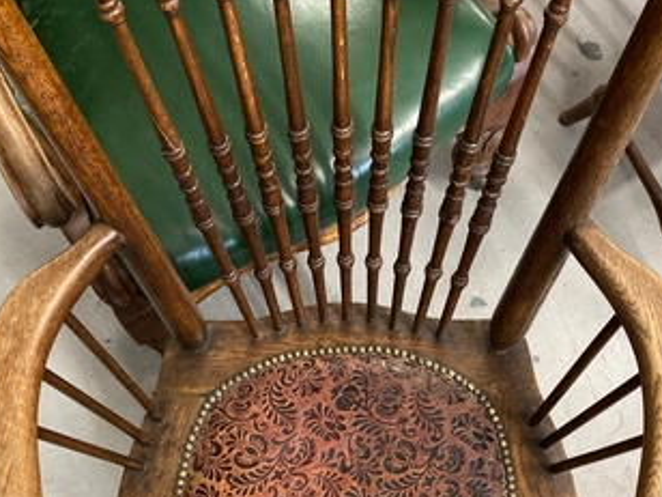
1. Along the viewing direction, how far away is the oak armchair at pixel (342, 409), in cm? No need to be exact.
About 119 centimetres.
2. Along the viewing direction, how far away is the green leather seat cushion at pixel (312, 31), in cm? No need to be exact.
About 128 centimetres.
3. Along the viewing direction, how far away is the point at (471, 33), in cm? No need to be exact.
About 130 centimetres.
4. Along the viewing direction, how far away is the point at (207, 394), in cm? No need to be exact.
About 120 centimetres.
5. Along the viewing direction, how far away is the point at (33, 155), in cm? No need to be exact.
About 118 centimetres.
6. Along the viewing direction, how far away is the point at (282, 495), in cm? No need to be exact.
About 116 centimetres.
